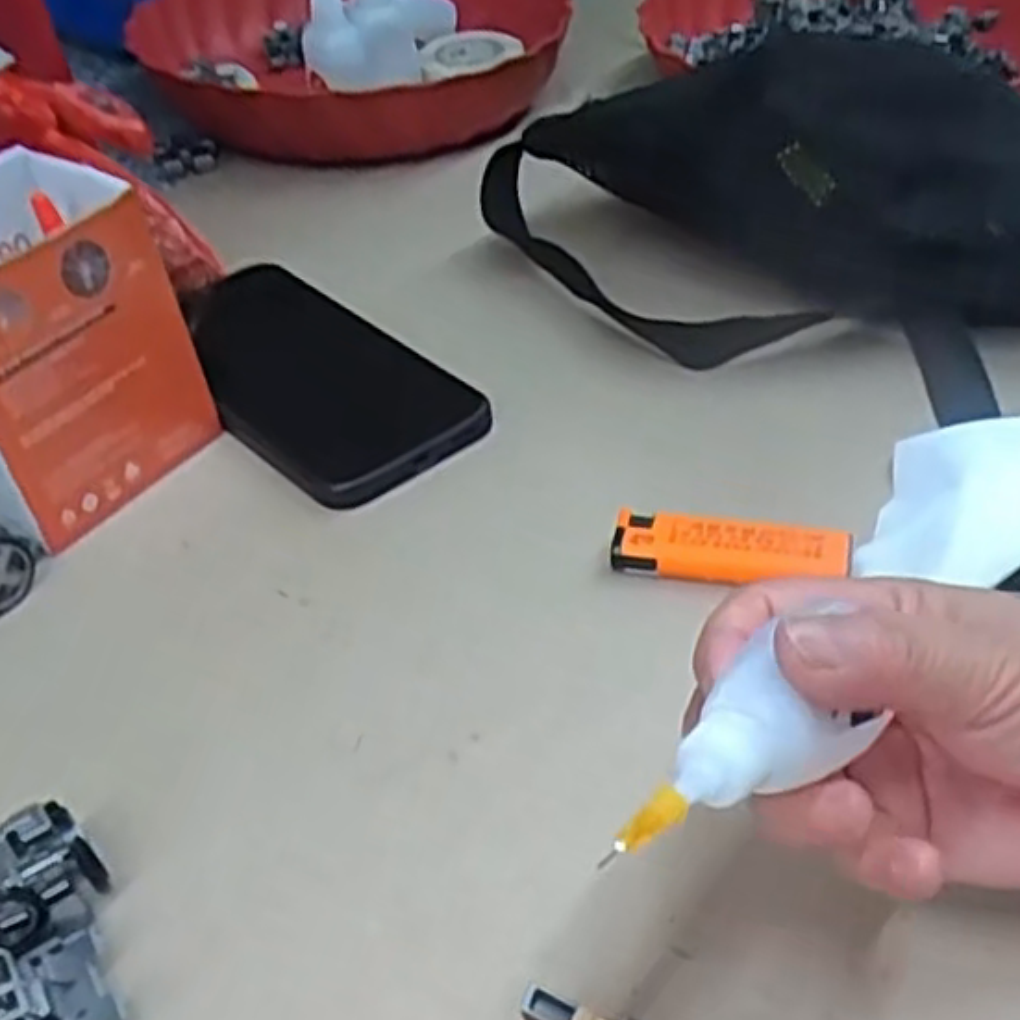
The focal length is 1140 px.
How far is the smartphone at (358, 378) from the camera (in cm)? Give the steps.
Edges: (195, 305), (443, 462)
Actual span parallel to the image plane ≈ 12.0 cm
Span in the image = sqrt((443 - 195)^2 + (462 - 305)^2) = 294 px
Depth = focal length * actual span / span in the image = 1140 * 12.0 / 294 = 46.5 cm
